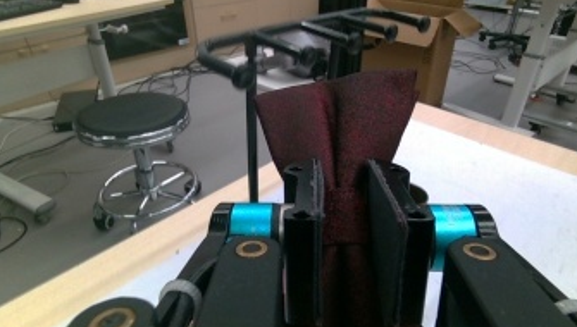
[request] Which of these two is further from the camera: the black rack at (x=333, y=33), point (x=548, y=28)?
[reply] Point (x=548, y=28)
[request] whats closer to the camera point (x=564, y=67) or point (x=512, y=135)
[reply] Point (x=512, y=135)
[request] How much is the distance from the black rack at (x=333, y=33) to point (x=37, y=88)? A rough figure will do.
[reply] ~1.7 m
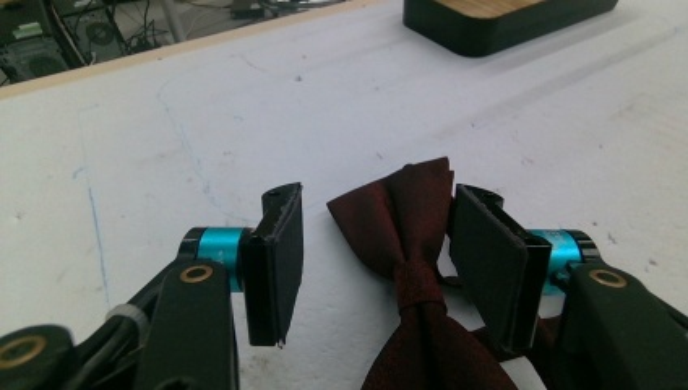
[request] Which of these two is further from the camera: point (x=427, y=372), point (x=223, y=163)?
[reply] Point (x=223, y=163)
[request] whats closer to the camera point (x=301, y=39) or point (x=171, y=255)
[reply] Point (x=171, y=255)
